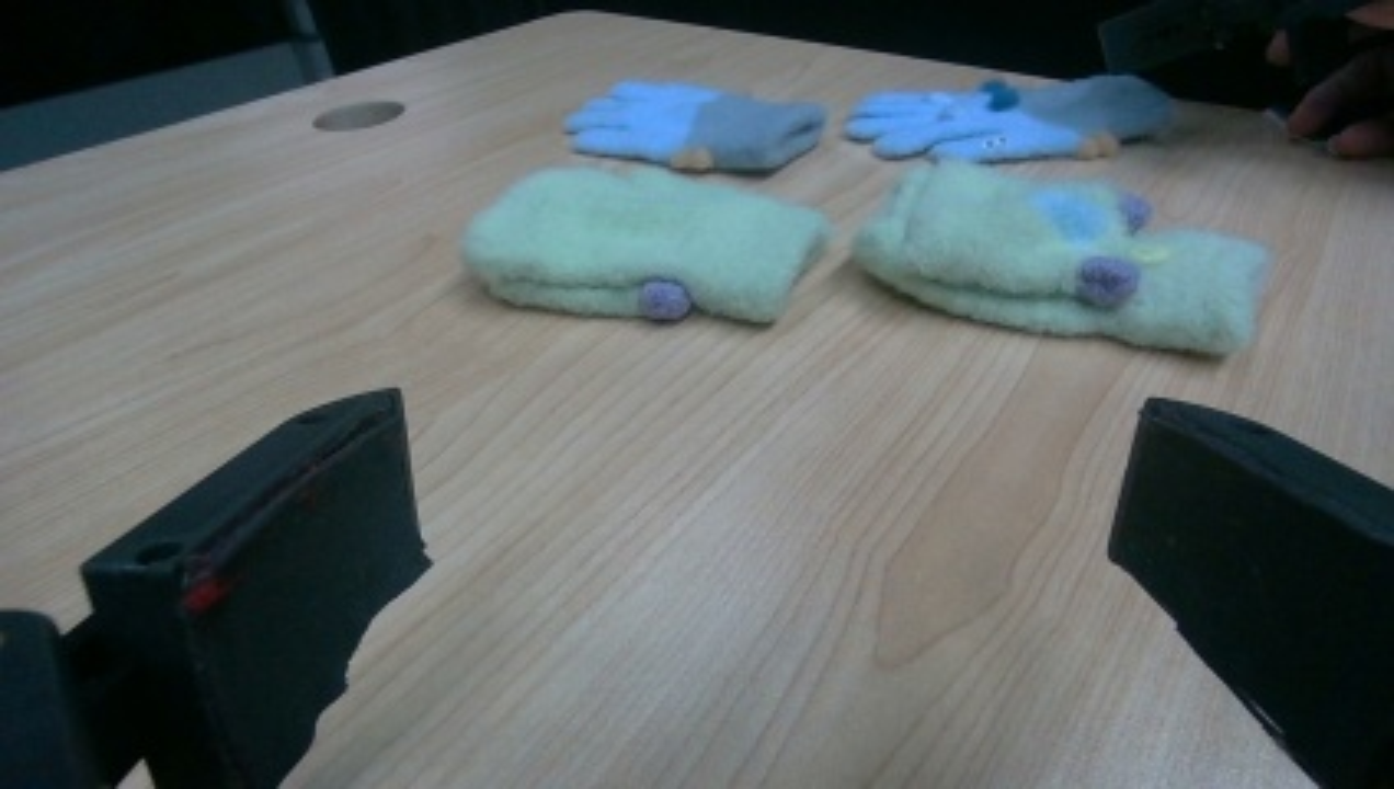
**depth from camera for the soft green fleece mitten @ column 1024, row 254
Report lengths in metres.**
0.212 m

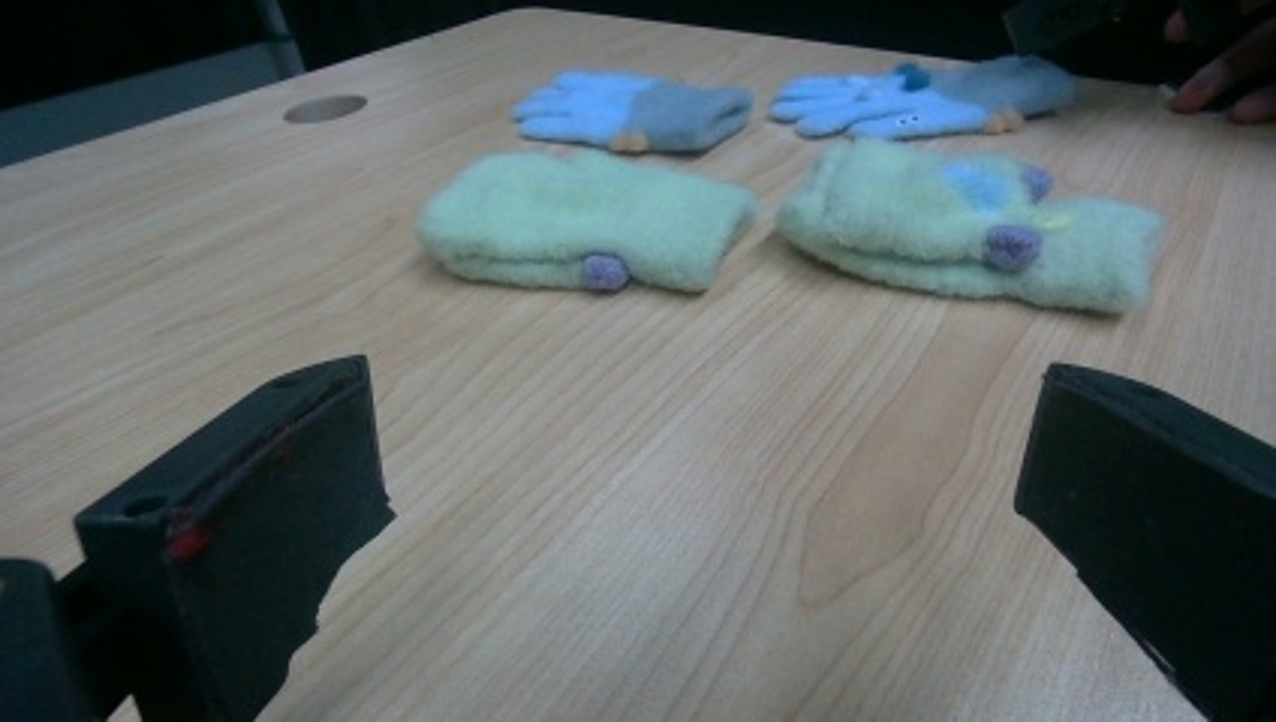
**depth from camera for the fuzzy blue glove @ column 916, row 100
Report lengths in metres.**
0.320 m

